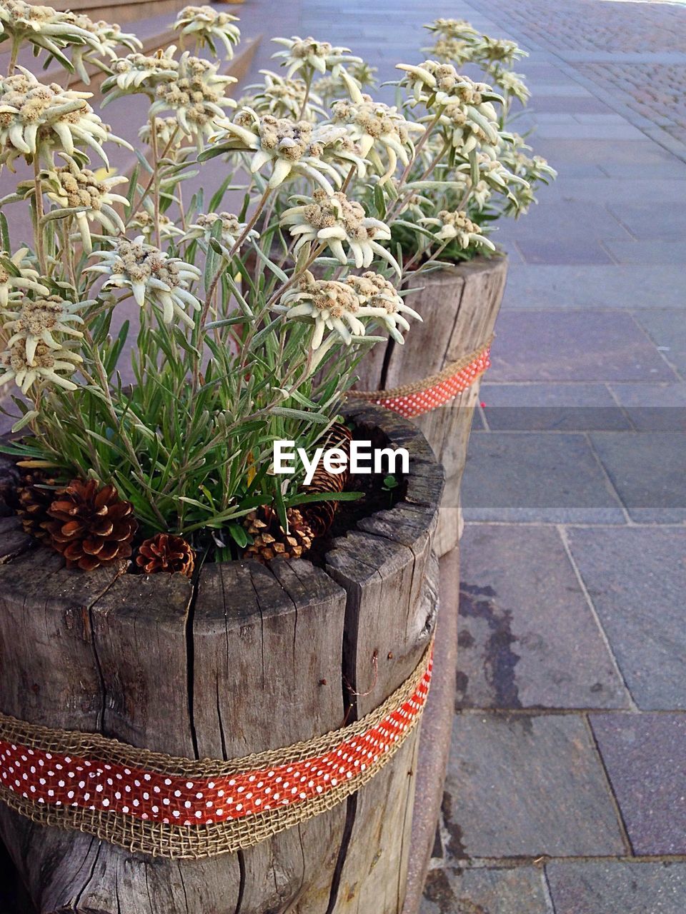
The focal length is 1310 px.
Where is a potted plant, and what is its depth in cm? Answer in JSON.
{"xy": [434, 217], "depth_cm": 130.3}
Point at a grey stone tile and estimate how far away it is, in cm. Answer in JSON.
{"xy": [574, 349], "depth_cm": 210.4}
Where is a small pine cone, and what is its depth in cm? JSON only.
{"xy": [327, 480], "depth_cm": 106.8}
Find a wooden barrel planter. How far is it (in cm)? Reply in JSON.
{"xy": [441, 368], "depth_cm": 137.1}
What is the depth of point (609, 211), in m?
2.827
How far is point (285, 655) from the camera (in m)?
0.928
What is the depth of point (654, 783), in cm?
129.9
